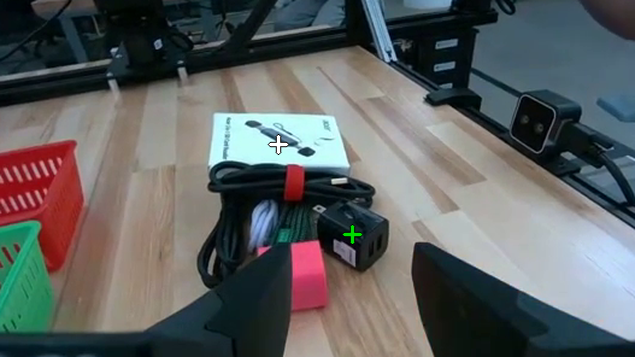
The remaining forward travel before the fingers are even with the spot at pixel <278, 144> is 241 mm.
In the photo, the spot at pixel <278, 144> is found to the left of the gripper.
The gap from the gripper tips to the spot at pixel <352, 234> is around 141 mm.
